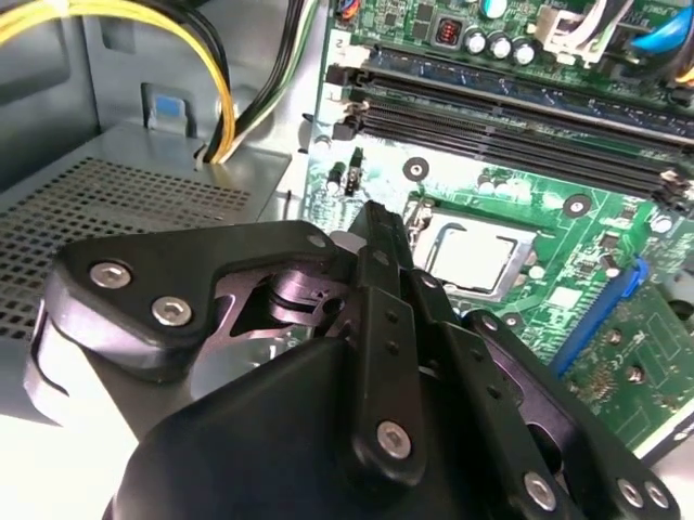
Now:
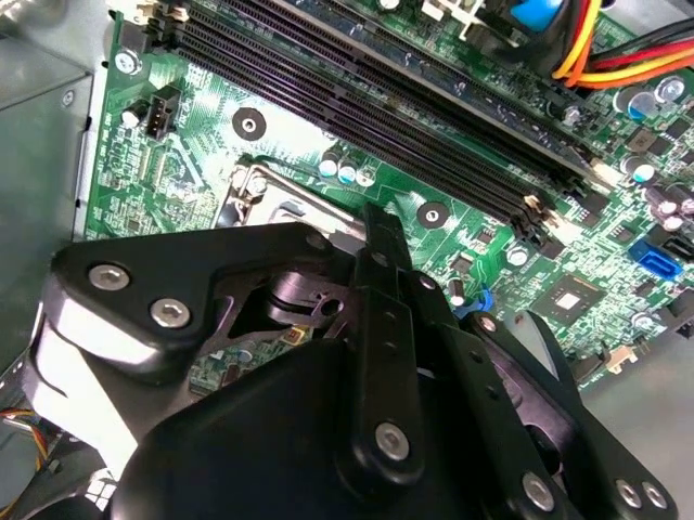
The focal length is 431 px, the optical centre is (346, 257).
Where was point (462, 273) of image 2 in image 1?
[611, 248]
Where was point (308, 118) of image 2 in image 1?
[465, 155]
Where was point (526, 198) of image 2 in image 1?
[663, 175]
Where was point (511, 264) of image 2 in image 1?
[656, 232]
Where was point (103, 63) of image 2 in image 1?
[299, 150]
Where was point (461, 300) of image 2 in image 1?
[616, 271]
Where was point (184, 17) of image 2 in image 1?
[366, 107]
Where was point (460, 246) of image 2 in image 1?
[605, 226]
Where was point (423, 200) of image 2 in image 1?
[567, 196]
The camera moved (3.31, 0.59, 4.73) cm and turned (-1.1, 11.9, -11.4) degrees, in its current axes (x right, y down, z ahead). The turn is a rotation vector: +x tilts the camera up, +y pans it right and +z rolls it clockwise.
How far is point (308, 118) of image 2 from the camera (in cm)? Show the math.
Match in image 1: (465, 155)
Lens distortion: small
Corrected for the turn = (465, 155) rotated by (1.1, -11.9, 11.4) degrees = (391, 166)
Parallax in x = 391 - 308 = 83 px
Pixels from centre = 391 - 346 = 45 px
Depth = (focal length * move right - pixels from centre * move ahead) / parallax = (431 * 3.31 - 45 * 4.73) / 83 = (1426.61 - 212.85) / 83 = 1213.76 / 83 = 14.6 cm
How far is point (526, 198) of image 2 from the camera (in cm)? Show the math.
Match in image 1: (663, 175)
Lens distortion: small
Corrected for the turn = (663, 175) rotated by (1.1, -11.9, 11.4) degrees = (552, 225)
Parallax in y = 225 - 198 = 27 px
Pixels from centre = 225 - 257 = -32 px
Depth = (focal length * move down - pixels from centre * move ahead) / parallax = (431 * 0.59 - (-32) * 4.73) / 27 = (254.29 - (-151.36)) / 27 = 405.65 / 27 = 15.0 cm
